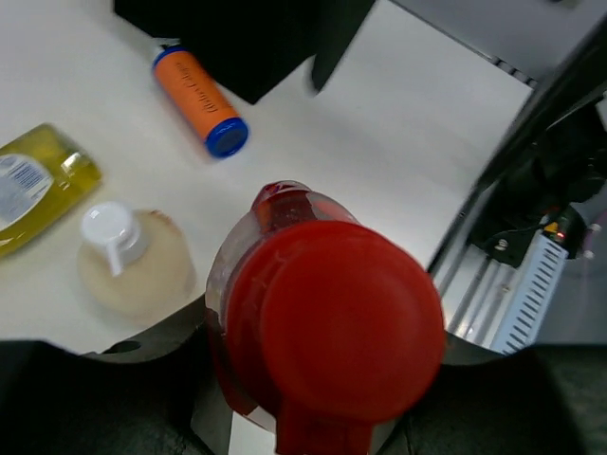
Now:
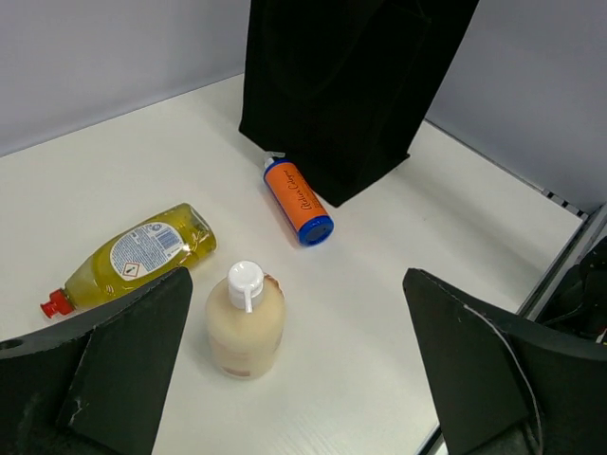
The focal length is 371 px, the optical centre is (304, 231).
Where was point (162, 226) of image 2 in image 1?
[17, 158]
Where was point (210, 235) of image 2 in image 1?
[88, 162]
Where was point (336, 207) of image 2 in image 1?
[252, 103]
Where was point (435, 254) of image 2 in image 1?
[373, 148]
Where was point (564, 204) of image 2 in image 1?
[513, 72]
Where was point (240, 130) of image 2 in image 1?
[116, 11]
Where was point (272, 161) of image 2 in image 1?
[161, 51]
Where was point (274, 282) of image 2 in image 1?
[164, 219]
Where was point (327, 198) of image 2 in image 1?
[240, 93]
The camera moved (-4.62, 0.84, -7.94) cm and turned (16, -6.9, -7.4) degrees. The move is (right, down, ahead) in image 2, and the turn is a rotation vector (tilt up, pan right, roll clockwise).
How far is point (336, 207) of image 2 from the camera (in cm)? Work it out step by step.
Same point in image 1: (252, 103)
Lens distortion: small
Corrected for the turn = (252, 103) rotated by (-16, 6.9, 7.4) degrees = (308, 209)
Disparity in x = 308 - 336 = -28 px
Pixels from centre = 308 - 304 = 4 px
Depth = (focal length * move right - pixels from centre * move ahead) / disparity = (371 * (-4.62) - 4 * (-7.94)) / (-28) = (-1714.02 - (-31.76)) / (-28) = -1682.26 / (-28) = 60.1 cm
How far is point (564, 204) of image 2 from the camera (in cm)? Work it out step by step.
Same point in image 1: (513, 72)
Lens distortion: small
Corrected for the turn = (513, 72) rotated by (-16, 6.9, 7.4) degrees = (572, 207)
Disparity in x = 572 - 564 = 8 px, too small to triangulate
Depth by eye ~ 70.7 cm
